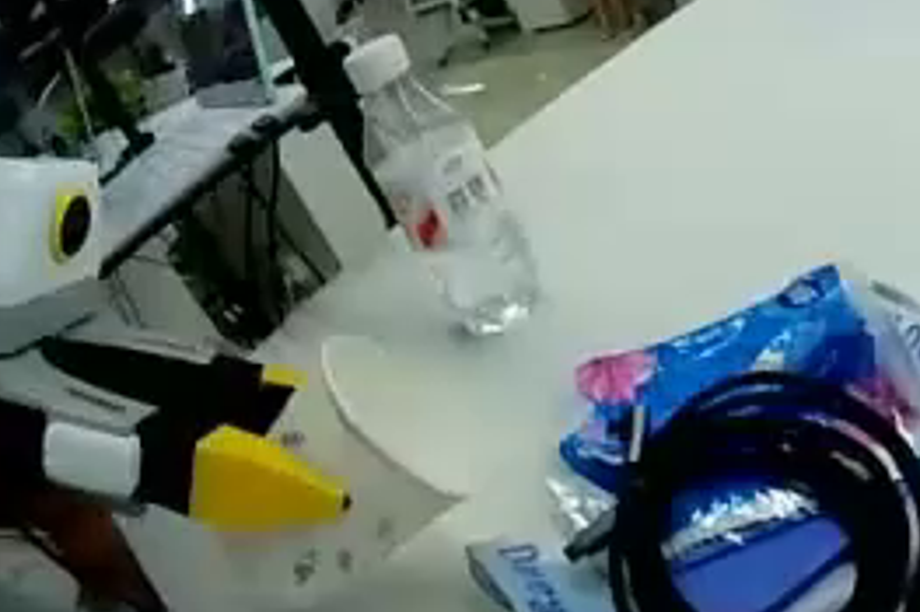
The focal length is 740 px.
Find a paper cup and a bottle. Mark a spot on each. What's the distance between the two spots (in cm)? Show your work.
Paper cup: pixel (369, 424), depth ≈ 22.3 cm
Bottle: pixel (428, 162), depth ≈ 36.3 cm
Difference across the image ≈ 12.3 cm
Depth difference = 36.3 - 22.3 = 14.0 cm
Distance = sqrt(difference across the image^2 + depth difference^2) = sqrt(12.3^2 + 14.0^2) = 18.6 cm
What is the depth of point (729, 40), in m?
0.679
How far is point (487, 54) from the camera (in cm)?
420.1
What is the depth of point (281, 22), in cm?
60.9
